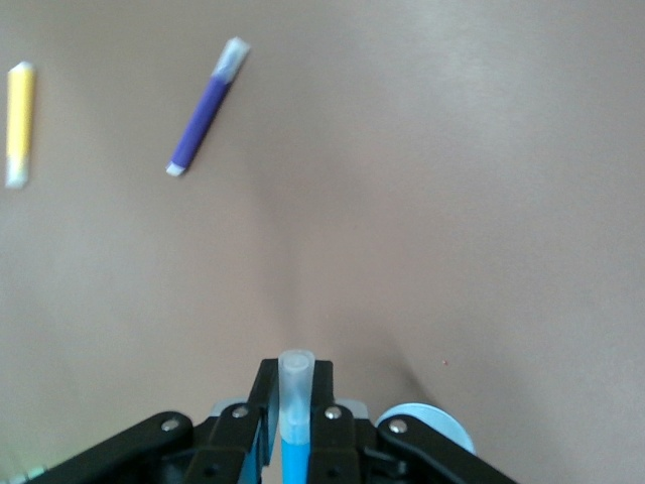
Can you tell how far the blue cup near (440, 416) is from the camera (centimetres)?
Around 30.0 cm
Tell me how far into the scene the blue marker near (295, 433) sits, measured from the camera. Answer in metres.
Around 0.151 m
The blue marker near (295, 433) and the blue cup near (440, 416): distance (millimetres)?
Around 190 mm
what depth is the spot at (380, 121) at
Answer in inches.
Around 12.1 in
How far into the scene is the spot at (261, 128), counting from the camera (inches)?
Around 13.5 in
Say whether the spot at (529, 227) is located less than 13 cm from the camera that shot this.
Nope
